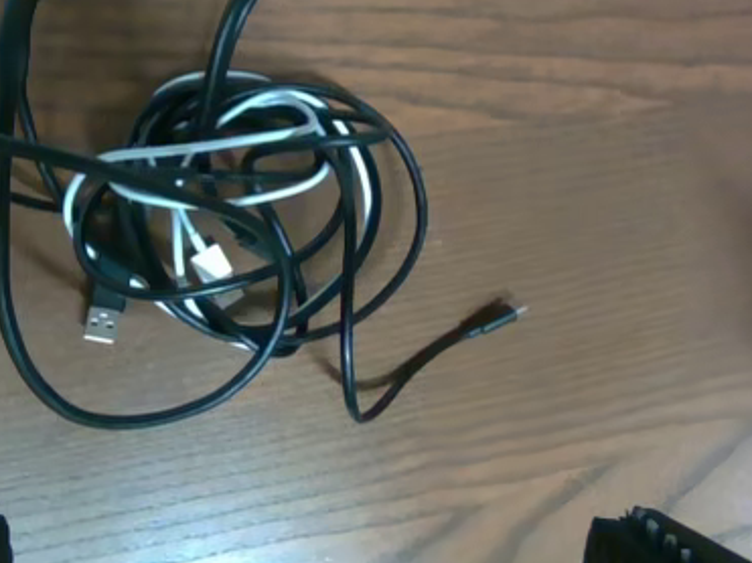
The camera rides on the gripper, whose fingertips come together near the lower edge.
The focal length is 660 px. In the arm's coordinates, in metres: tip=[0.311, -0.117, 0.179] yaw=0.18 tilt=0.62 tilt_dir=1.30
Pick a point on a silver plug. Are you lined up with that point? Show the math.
Silver plug: at (102, 325)
Going straight down, the gripper lands at: (162, 436)
Gap right in the picture ≈ -0.026 m
Gap up in the picture ≈ 0.044 m
Picture right, in the arm's axes = (cos(yaw), sin(yaw)) = (cos(0.18), sin(0.18)) = (0.984, 0.179)
Picture up, in the arm's axes = (-sin(yaw), cos(yaw)) = (-0.179, 0.984)
Move = gap right · picture right + gap up · picture up = -0.026 · (0.984, 0.179) + 0.044 · (-0.179, 0.984) = (-0.033, 0.039) m
Goal = tip + move = (0.311, -0.117) + (-0.033, 0.039) = (0.278, -0.078) m
Length of the move = √((-0.033)² + 0.039²) = 0.051 m
Lined up (within 0.02 m)? 0.051 ≥ 0.02, so no
